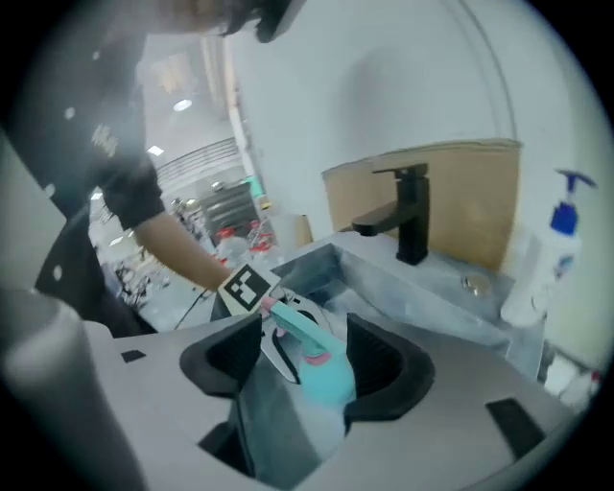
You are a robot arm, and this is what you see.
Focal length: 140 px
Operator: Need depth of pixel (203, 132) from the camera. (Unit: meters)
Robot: 3.84 m
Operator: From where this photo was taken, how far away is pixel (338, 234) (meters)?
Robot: 0.45 m
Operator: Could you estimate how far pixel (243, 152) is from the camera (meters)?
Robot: 4.50 m
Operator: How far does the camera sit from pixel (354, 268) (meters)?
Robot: 0.34 m
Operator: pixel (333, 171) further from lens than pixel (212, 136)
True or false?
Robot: False
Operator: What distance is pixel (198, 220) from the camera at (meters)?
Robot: 3.44 m
